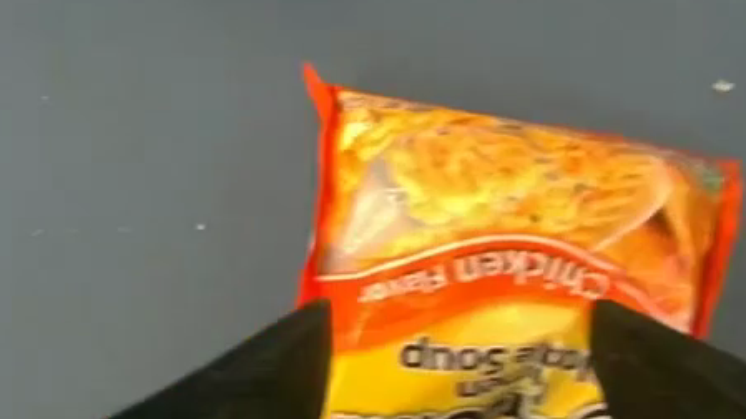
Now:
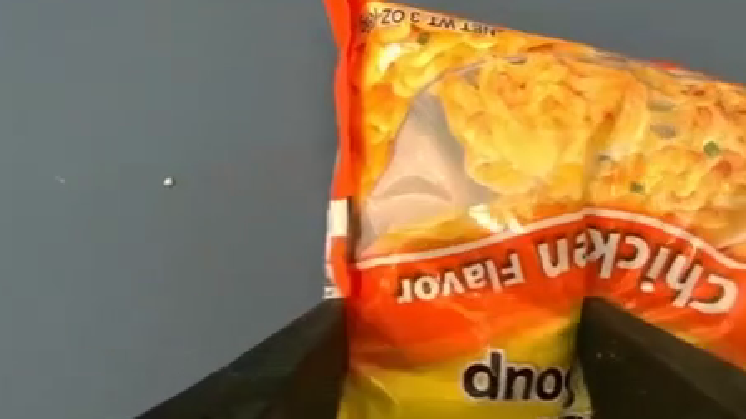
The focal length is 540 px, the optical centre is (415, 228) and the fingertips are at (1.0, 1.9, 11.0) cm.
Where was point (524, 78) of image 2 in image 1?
[446, 146]
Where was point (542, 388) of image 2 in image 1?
[462, 360]
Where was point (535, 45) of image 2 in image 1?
[456, 119]
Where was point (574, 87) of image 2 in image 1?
[480, 151]
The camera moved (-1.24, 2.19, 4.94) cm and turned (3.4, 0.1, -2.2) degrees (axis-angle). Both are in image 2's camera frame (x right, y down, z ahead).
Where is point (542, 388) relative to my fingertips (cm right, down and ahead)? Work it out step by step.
Same point in image 1: (462, 360)
Lens distortion: small
Without the rotation = (462, 360) rotated by (-3.4, -0.1, 2.2) degrees = (456, 396)
Disparity in x = 456 - 542 = -86 px
Pixels from centre = 456 - 415 = 41 px
Depth = (focal length · move right - pixels from centre · move ahead) / disparity = (540 · (-1.24) - 41 · 4.94) / (-86) = (-669.6 - 202.54) / (-86) = -872.14 / (-86) = 10.1 cm
Right of the camera = (x - centre x) · depth / focal length = (542 - 415) · 10.1 / 540 = 2.4 cm
Down from the camera = (y - centre y) · depth / focal length = (388 - 228) · 10.1 / 540 = 3.0 cm
Offset = (right, down, depth) - fingertips = (2.4, 3.0, 10.1) - (1.0, 1.9, 11.0) = (1.4, 1.1, -0.9) cm
Would the fingertips close on that exact spot? yes
